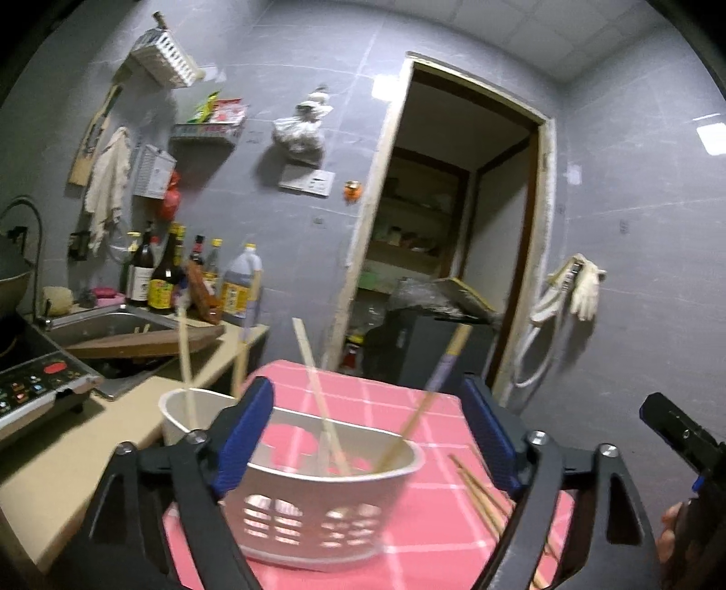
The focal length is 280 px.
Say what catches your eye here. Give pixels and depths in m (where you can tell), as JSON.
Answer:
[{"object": "induction hob", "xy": [36, 381]}, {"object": "sink", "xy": [114, 322]}, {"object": "purple band", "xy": [438, 376]}, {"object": "white slotted utensil basket", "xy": [318, 513], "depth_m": 0.141}, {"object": "open doorway", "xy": [454, 254], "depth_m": 2.134}, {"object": "pink checked cloth", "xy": [431, 545]}]

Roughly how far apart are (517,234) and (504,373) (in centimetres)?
81.2

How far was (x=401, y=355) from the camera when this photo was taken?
1379 millimetres

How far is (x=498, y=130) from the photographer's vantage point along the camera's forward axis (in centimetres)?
139.0

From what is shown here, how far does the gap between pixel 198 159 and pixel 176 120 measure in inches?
7.43

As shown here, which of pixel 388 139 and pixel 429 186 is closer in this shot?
pixel 388 139

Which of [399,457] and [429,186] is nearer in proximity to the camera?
[399,457]

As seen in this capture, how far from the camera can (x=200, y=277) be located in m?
0.691

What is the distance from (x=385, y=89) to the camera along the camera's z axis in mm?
827

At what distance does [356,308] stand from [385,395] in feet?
5.406

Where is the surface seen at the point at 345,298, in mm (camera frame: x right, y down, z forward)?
(-65, -26, 917)

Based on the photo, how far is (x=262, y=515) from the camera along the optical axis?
138 mm

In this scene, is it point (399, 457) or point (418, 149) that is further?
point (418, 149)

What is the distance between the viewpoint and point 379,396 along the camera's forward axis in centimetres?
52.2

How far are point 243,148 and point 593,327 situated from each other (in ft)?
4.534

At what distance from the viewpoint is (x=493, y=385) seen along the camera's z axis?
1072mm

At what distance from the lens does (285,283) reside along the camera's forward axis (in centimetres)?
88.2

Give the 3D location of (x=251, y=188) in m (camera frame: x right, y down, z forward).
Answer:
(-0.383, -0.400, 0.828)
